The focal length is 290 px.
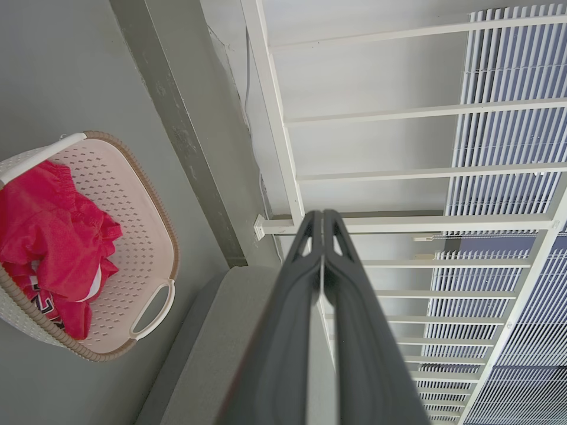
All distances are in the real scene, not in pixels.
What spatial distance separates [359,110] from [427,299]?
0.84 metres

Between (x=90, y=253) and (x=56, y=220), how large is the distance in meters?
0.07

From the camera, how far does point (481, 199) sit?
0.87 m

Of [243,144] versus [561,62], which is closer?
[561,62]

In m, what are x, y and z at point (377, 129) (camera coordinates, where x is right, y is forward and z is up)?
(0.326, 0.980, 0.291)

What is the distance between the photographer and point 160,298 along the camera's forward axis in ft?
2.22

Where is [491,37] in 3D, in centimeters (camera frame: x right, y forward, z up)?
(50.1, 62.9, 42.5)

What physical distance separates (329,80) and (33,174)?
801mm

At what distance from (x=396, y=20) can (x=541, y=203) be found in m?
0.72

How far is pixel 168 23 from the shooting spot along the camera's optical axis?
0.61 metres

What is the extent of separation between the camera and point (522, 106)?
62.0cm

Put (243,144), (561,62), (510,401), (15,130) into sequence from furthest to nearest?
(510,401) → (243,144) → (561,62) → (15,130)

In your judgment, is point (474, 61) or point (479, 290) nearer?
point (474, 61)

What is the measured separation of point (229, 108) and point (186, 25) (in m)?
0.25

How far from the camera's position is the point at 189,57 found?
0.69 m

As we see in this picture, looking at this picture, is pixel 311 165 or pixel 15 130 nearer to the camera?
pixel 15 130

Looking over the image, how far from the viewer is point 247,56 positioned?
0.87m

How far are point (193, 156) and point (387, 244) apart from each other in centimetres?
84.9

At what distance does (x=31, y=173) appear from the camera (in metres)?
0.38

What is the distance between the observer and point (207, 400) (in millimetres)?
537

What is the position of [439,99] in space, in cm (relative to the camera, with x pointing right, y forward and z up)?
(49.9, 87.5, 36.5)

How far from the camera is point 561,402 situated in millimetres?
1493

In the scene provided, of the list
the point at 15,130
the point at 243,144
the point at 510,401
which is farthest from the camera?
the point at 510,401
